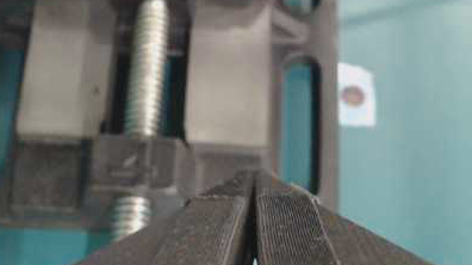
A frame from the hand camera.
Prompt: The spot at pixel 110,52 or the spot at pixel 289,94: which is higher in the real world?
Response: the spot at pixel 110,52

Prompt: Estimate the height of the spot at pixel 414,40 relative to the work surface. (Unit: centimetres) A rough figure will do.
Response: approx. 0 centimetres

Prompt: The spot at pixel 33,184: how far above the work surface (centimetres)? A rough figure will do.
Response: approx. 2 centimetres

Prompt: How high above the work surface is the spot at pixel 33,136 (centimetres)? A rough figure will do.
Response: approx. 3 centimetres

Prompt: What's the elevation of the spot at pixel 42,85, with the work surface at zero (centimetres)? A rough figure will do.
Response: approx. 3 centimetres

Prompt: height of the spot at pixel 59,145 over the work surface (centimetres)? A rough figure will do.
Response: approx. 2 centimetres

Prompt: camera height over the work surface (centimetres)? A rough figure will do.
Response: approx. 30 centimetres

